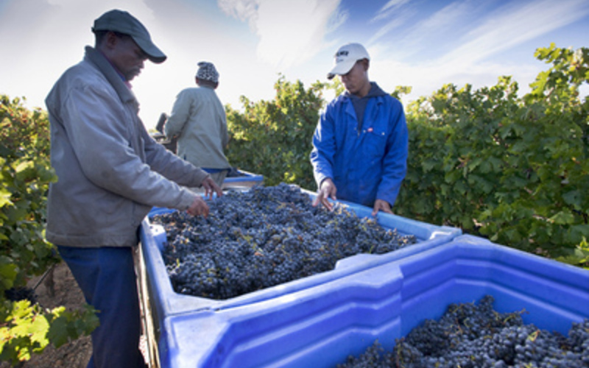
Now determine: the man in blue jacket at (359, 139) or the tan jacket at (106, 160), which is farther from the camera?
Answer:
The man in blue jacket
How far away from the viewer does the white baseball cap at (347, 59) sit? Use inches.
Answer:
About 73.7 inches
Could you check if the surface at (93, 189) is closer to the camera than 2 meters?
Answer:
Yes
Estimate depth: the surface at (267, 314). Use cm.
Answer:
About 76.4 centimeters
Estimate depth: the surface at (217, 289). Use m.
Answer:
About 1.045 meters
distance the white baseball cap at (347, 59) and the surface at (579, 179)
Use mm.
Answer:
About 1158 millimeters
